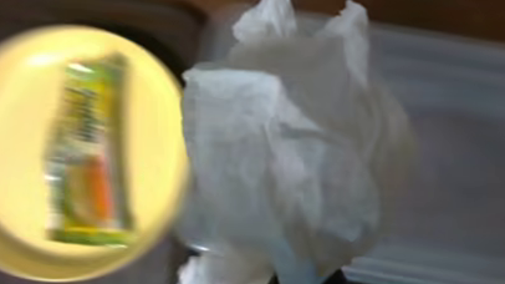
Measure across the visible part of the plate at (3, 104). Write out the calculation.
Physical size ≈ 18.7 cm
Opposite edges: (59, 26), (59, 280)
Size in pixels = 280 - 26 = 254 px
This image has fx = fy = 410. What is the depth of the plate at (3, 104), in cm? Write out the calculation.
Distance = focal length · physical size / size in pixels = 410 · 18.7 / 254 = 30.2 cm
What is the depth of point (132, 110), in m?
0.311
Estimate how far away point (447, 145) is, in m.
0.311
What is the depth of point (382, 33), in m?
0.324
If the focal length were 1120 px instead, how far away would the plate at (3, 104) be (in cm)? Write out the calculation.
Distance = focal length · physical size / size in pixels = 1120 · 18.7 / 254 = 82.5 cm
